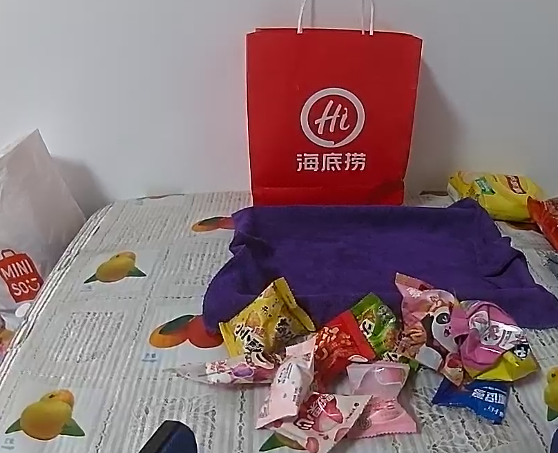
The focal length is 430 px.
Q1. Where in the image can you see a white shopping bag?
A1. (13, 232)

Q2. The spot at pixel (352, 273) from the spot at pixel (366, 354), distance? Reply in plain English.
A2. Roughly 16.2 centimeters.

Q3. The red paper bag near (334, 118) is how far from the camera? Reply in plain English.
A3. 55.2 centimeters or so.

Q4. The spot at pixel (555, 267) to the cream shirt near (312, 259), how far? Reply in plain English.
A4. I can't answer that: there isn't a cream shirt in the photo.

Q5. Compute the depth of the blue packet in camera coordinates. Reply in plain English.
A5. The camera is 29.7 centimeters from the blue packet.

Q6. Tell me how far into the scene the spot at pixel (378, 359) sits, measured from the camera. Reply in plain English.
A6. Maybe 33.3 centimeters.

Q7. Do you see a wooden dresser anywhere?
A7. No

